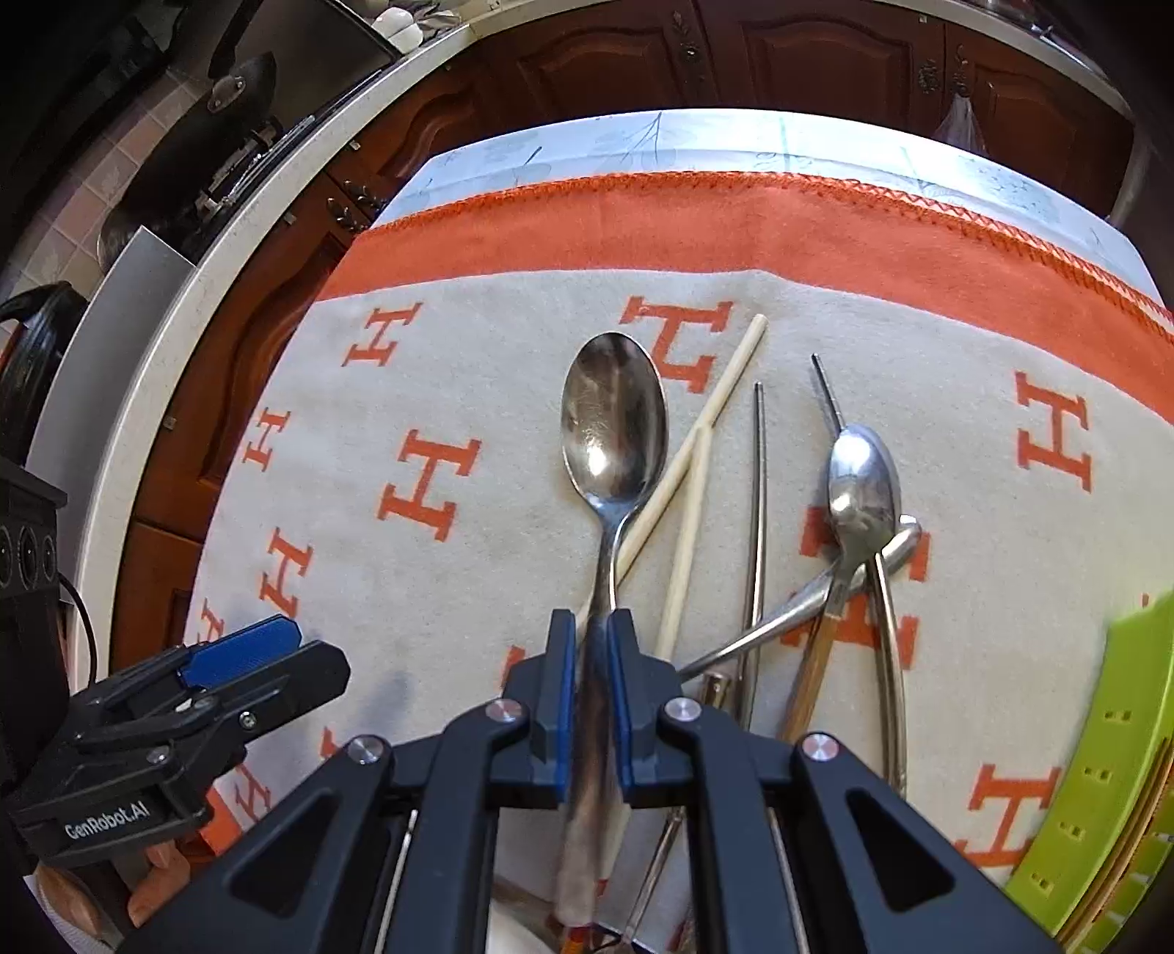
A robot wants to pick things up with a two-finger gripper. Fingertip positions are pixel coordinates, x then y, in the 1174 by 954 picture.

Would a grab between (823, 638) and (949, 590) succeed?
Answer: No

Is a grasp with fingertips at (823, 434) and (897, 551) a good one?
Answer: No

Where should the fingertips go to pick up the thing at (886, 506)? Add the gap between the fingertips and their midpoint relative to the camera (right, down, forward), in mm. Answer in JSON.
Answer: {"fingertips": [[792, 499], [925, 492]], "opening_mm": 47, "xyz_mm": [86, -3, 122]}

